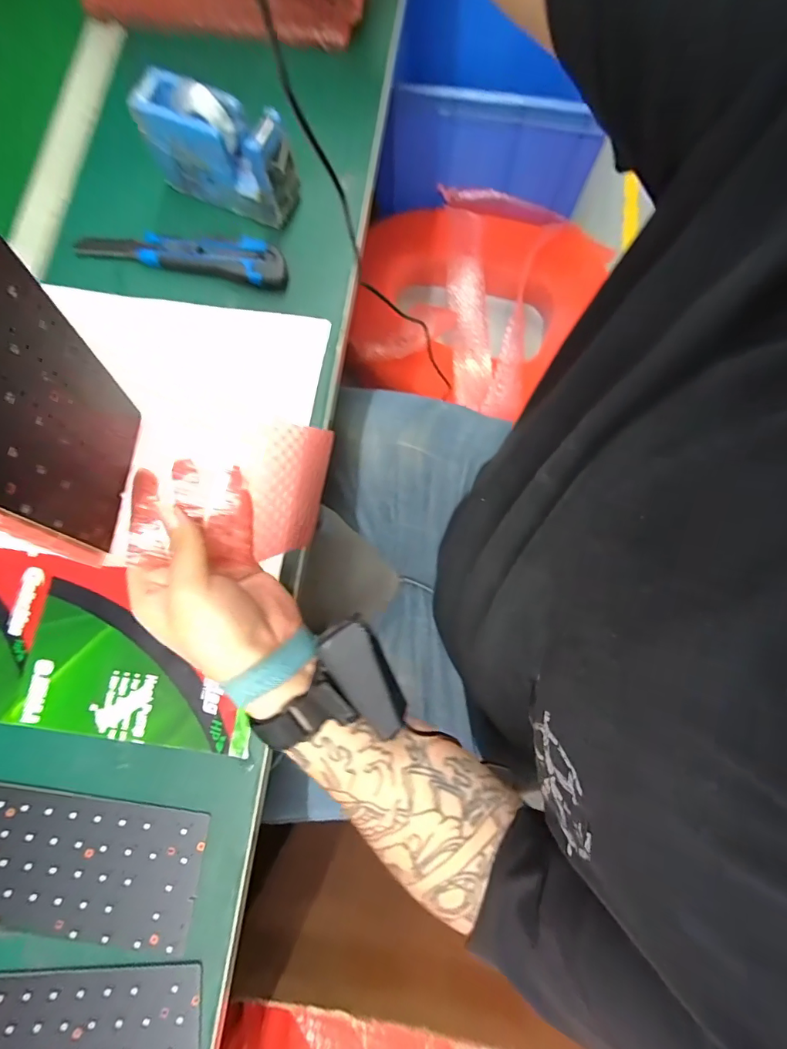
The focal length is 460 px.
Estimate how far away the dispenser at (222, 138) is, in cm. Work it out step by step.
Opposite edges: (129, 112), (299, 179)
Physical size parallel to the image plane ≈ 16.7 cm
Size in the image = sqrt((299 - 129)^2 + (179 - 112)^2) = 183 px
Distance = focal length * physical size / size in the image = 460 * 16.7 / 183 = 42.0 cm
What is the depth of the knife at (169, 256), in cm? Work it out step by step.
Opposite edges: (81, 238), (289, 276)
Physical size parallel to the image plane ≈ 20.2 cm
Size in the image = sqrt((289 - 81)^2 + (276 - 238)^2) = 211 px
Distance = focal length * physical size / size in the image = 460 * 20.2 / 211 = 44.0 cm
